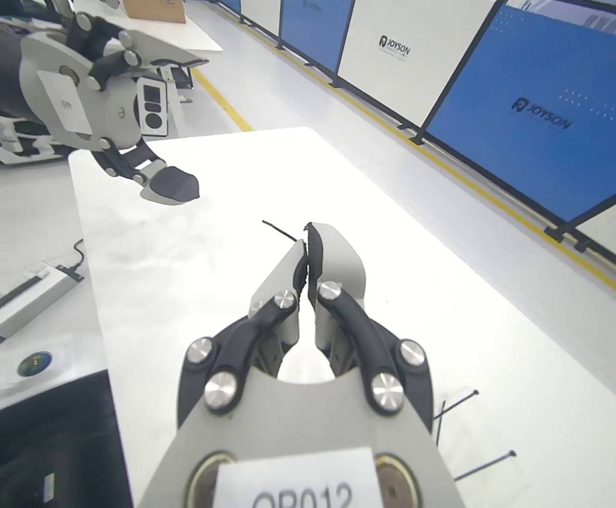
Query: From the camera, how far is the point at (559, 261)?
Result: about 147.0 cm
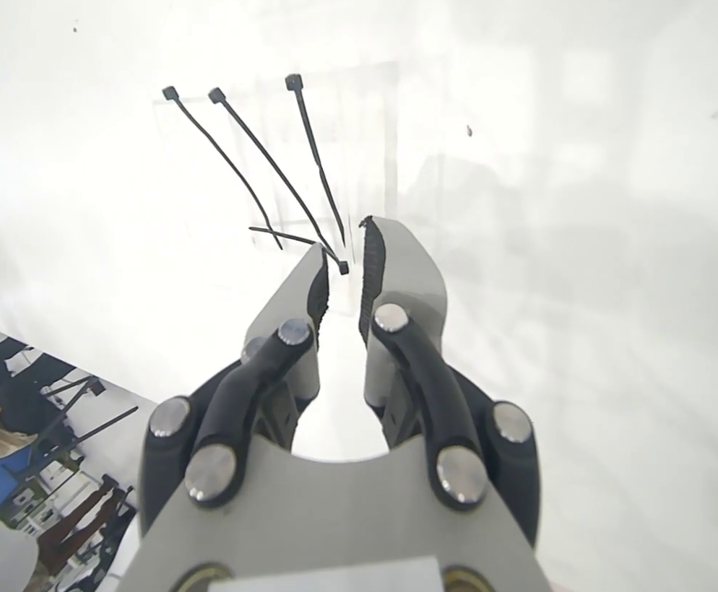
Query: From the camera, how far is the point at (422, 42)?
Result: about 11.2 cm
